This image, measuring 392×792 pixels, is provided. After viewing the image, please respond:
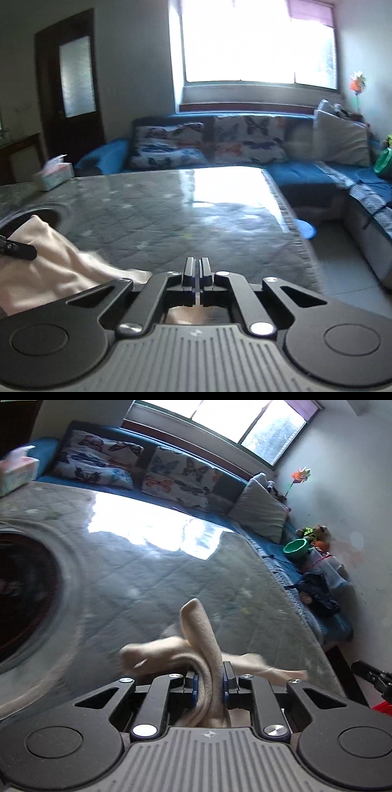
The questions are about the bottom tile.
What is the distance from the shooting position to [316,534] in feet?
6.812

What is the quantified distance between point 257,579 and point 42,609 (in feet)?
1.452

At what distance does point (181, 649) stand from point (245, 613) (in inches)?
9.33

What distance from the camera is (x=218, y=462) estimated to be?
7.262 feet

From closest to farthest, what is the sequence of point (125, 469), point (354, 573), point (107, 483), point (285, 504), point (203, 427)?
1. point (107, 483)
2. point (125, 469)
3. point (354, 573)
4. point (203, 427)
5. point (285, 504)

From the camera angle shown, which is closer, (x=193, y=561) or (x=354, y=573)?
(x=193, y=561)

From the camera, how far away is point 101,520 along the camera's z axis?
390 mm

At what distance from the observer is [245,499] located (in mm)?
2025

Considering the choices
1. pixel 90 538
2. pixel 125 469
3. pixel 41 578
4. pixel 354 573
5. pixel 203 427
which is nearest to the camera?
pixel 41 578

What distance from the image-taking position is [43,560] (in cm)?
25.8

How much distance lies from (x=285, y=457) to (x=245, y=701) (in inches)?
137.64

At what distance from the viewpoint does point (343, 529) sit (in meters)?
1.865

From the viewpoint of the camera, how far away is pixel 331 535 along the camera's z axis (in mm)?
1999

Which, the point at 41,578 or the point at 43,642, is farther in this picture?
the point at 41,578

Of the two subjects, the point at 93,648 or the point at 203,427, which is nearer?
the point at 93,648

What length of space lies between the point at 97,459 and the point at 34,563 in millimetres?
1519

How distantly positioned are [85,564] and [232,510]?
2.012 metres

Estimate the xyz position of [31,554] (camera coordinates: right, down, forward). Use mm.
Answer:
(-236, -64, 254)

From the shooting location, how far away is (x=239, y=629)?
13.72 inches

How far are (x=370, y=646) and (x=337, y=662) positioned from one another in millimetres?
366

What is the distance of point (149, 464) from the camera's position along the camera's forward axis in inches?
61.83

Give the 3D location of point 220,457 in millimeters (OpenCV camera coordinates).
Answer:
(257, -1579, 2205)

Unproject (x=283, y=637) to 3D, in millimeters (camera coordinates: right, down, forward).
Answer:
(164, 77, 395)
